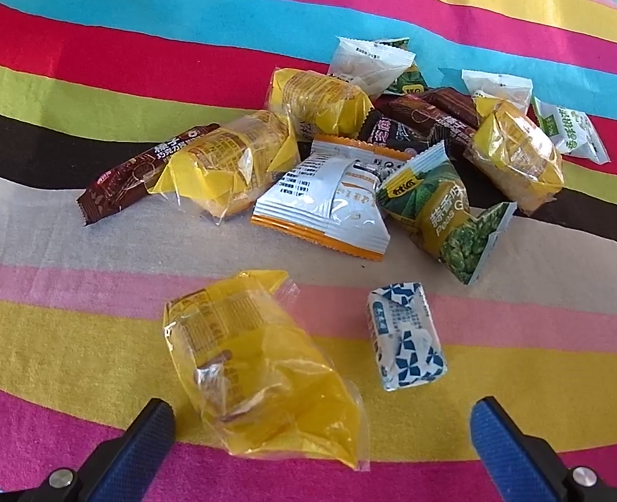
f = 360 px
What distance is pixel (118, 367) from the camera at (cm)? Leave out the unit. 11.9
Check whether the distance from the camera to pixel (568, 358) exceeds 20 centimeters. no
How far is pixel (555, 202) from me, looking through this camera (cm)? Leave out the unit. 19.0
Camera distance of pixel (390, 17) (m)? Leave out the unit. 0.266
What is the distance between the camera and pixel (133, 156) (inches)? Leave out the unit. 8.1
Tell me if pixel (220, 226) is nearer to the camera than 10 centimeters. no
